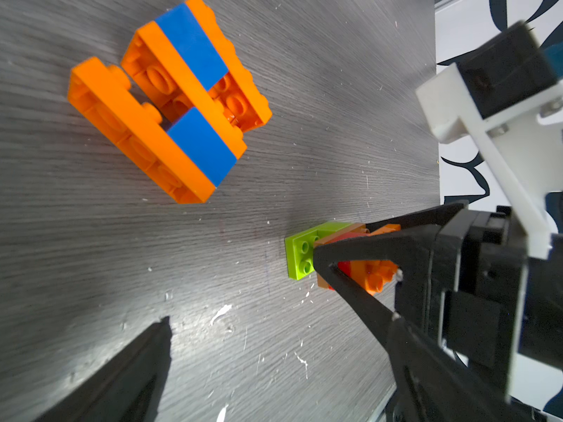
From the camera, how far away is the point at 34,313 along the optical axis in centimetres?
9.2

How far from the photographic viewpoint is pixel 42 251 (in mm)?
93

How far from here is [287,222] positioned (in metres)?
0.197

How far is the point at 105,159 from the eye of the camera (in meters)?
0.108

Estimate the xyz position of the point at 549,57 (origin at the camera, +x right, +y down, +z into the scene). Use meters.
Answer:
(0.105, -0.056, 0.093)

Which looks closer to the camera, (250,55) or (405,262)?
(405,262)

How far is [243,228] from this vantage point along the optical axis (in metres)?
0.165

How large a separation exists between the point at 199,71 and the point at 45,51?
61 mm

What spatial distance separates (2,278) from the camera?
0.086 meters

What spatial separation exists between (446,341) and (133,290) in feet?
0.472

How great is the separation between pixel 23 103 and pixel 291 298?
190 millimetres

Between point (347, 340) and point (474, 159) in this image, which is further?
point (474, 159)

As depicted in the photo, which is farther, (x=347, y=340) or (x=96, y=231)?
(x=347, y=340)

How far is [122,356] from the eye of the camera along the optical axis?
7.3 cm

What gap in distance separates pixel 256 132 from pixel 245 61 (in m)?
0.047

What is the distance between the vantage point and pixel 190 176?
0.346 ft

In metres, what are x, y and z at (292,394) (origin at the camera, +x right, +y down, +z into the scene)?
(0.009, 0.143, 0.201)

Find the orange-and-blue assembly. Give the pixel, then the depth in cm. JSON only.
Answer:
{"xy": [170, 106], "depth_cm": 11.8}
